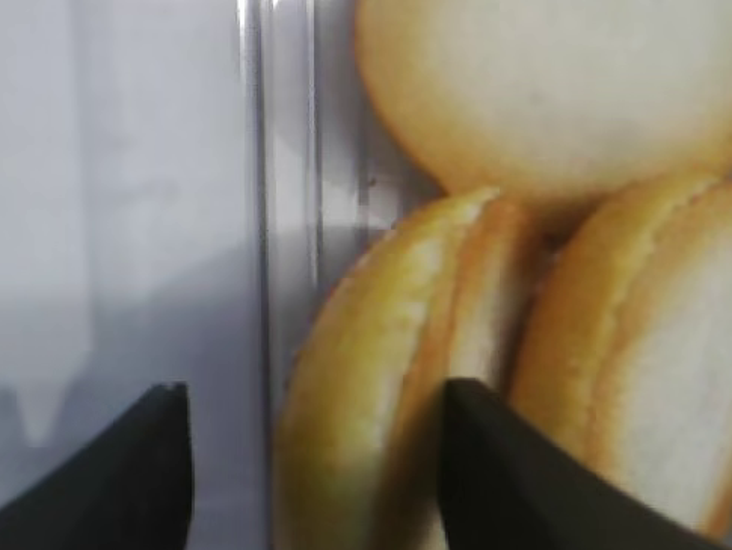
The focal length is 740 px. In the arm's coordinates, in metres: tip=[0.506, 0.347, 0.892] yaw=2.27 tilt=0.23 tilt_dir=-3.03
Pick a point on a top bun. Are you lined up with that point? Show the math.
Top bun: pixel (559, 83)
Going straight down, the gripper lands at: (314, 462)
Gap right in the picture ≈ 0.053 m
Gap up in the picture ≈ 0.063 m
Picture right, in the arm's axes = (cos(yaw), sin(yaw)) = (cos(2.27), sin(2.27)) = (-0.644, 0.765)
Picture up, in the arm's axes = (-sin(yaw), cos(yaw)) = (-0.765, -0.644)
Move = gap right * picture right + gap up * picture up = 0.053 * (-0.644, 0.765) + 0.063 * (-0.765, -0.644) = (-0.082, 0.000) m
Goal = tip + move = (0.506, 0.347) + (-0.082, 0.000) = (0.424, 0.347) m
Distance to move = sqrt((-0.082)^2 + 0.000^2) = 0.082 m
Lined up (within 0.02 m)? 0.082 >= 0.02, so no
